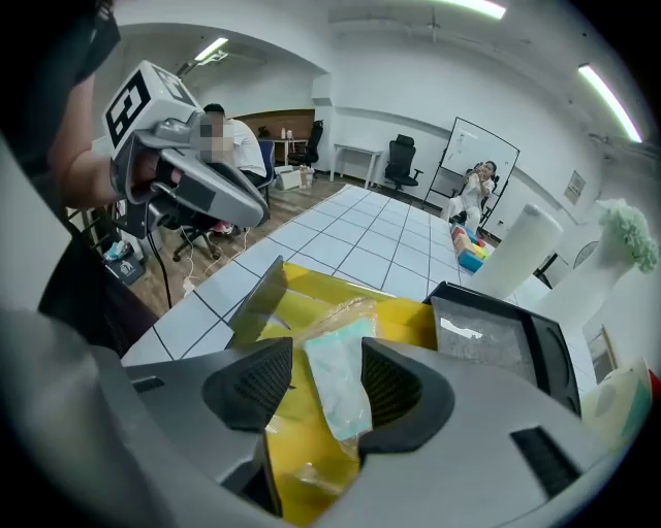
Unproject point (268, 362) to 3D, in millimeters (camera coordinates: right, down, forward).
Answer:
(-33, 55, 74)

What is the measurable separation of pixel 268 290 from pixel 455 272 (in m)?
0.318

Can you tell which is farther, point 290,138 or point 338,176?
point 338,176

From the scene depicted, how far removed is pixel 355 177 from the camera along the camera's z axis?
3.067 m

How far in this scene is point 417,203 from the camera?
2680 mm

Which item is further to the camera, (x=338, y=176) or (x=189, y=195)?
(x=338, y=176)

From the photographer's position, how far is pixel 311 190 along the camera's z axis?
8.253 ft

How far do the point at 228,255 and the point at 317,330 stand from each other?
1.422 metres

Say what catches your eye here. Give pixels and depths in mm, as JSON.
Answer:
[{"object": "package", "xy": [338, 392], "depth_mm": 103}]

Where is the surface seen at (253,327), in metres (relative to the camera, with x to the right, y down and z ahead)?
(-0.067, 0.059, 0.128)

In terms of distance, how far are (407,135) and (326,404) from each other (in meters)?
3.417

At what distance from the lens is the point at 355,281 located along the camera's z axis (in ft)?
0.690

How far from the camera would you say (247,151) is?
107.0cm

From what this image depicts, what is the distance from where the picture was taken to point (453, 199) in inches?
71.67

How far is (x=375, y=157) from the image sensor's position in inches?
94.11

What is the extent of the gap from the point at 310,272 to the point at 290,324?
0.196 ft

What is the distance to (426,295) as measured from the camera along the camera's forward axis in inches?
8.02
